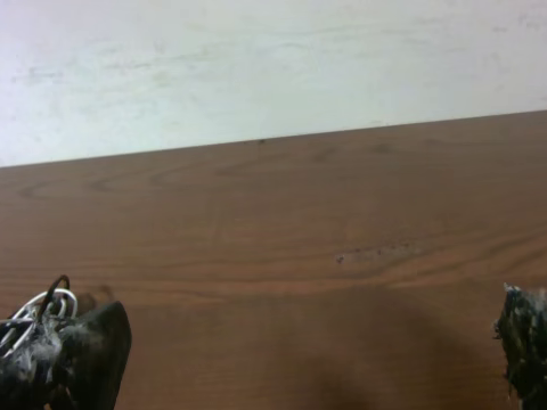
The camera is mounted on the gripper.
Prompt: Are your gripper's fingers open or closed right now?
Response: They are open, with a wide gap between them.

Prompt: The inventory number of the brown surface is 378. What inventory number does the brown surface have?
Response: The brown surface has inventory number 378.

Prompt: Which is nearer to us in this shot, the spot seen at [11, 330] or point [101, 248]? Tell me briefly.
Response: The spot seen at [11, 330] is the nearer one.

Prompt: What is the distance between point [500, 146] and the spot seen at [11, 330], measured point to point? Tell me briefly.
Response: Roughly 56.7 centimeters.

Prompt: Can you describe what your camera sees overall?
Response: I see a brown surface with a visible grain and a few marks, with a pale, smudged area above it. Dark, worn gripper fingers show at the lower left and lower right, and some thin looped wires are by the left one. Nothing is held between the fingers.

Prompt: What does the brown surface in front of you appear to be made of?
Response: It looks like wood or a wood-grain laminate.

